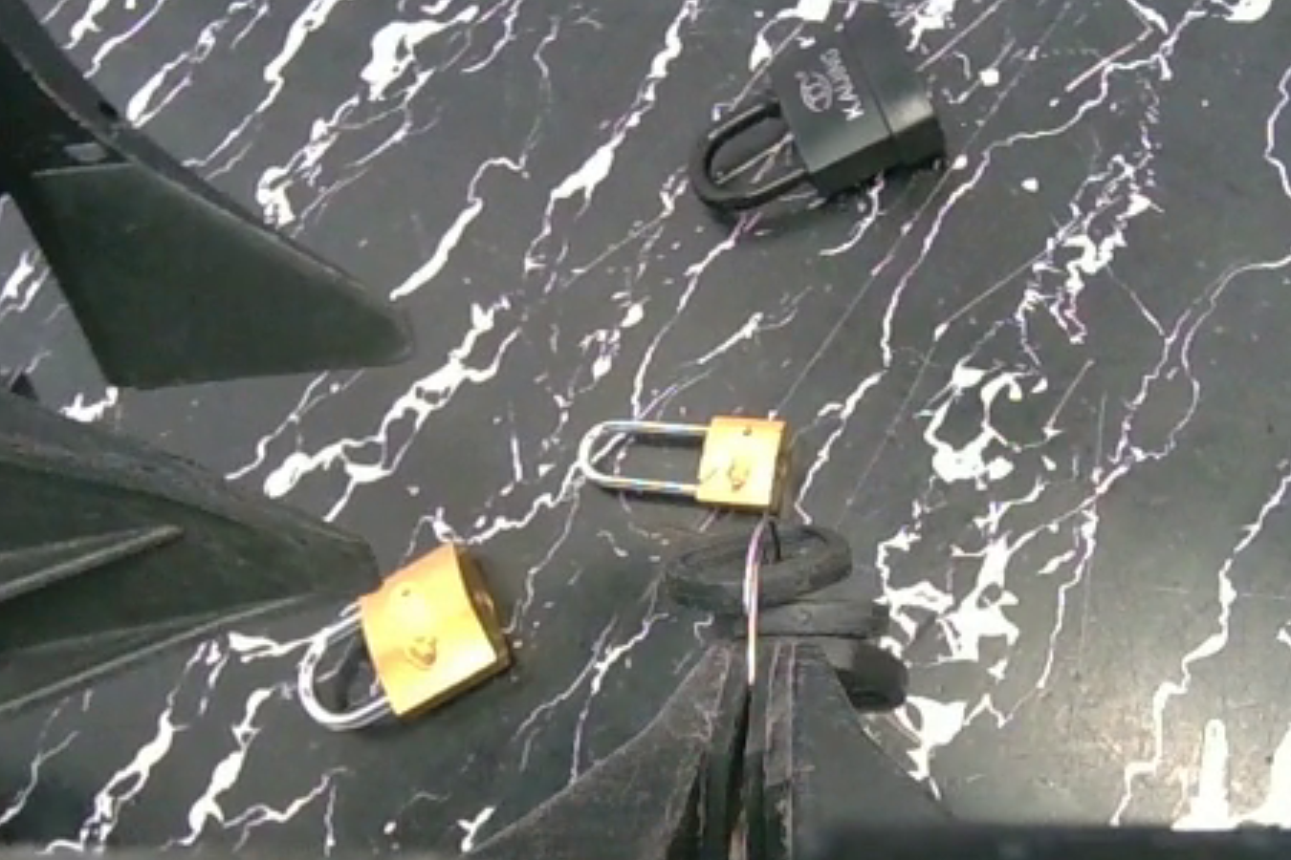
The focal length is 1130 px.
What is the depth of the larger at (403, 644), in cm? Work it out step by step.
True size: about 7.8 cm
Opposite edges: (299, 701), (491, 598)
Size in the image = sqrt((491 - 299)^2 + (701 - 598)^2) = 218 px
Distance = focal length * true size / size in the image = 1130 * 7.8 / 218 = 40.4 cm
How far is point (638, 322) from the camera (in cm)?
40.7
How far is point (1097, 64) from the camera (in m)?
0.392
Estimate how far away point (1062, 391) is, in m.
0.358
